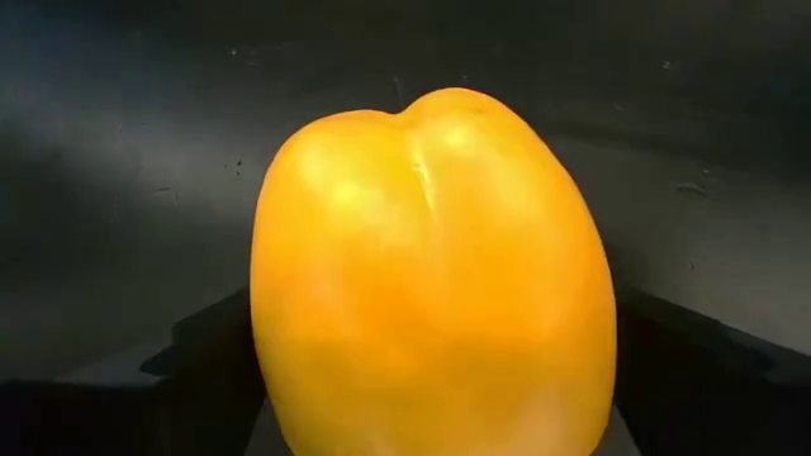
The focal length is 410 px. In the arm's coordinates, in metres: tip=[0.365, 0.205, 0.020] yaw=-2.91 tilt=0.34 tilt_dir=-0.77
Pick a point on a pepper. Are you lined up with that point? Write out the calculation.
Pepper: at (432, 293)
Spot straight below the gripper: (445, 298)
Error right in the picture ≈ 0.001 m
Error up in the picture ≈ 0.010 m
Picture right, in the arm's axes = (cos(yaw), sin(yaw)) = (cos(-2.91), sin(-2.91)) = (-0.973, -0.230)
Picture up, in the arm's axes = (-sin(yaw), cos(yaw)) = (0.230, -0.973)
Move = error right × picture right + error up × picture up = 0.001 × (-0.973, -0.230) + 0.010 × (0.230, -0.973) = (0.001, -0.010) m
Goal = tip + move = (0.365, 0.205) + (0.001, -0.010) = (0.366, 0.195) m
Length of the move = √(0.001² + (-0.010)²) = 0.010 m
Lined up (within 0.02 m)? 0.010 < 0.02, so yes
